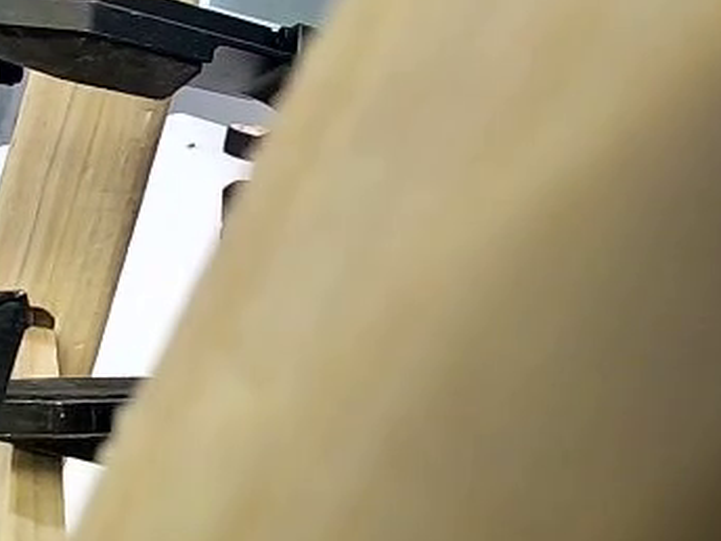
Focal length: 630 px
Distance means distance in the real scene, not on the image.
1. What is the direct line distance between the point at <118, 55> and the point at <195, 26>?
Estimated: 2 centimetres.
2. What depth does the camera see the point at <195, 26> at?
Close to 16 centimetres.
3. How far is the point at <118, 55> from where the picture was taken?
Close to 16 centimetres.
4. Along the camera's depth axis, how much farther is the point at <49, 22> than the point at <399, 357>?
The point at <49, 22> is farther by 8 centimetres.
5. camera to the point at <558, 28> distance pls
Estimated at 8 centimetres.
6. Say the depth of the point at <466, 202>.
Roughly 7 centimetres.
7. Please determine how far apart the point at <558, 28> and the point at <399, 357> are.
Straight line: 4 centimetres.
8. What depth does the camera see the point at <376, 420> at?
The depth is 6 centimetres.
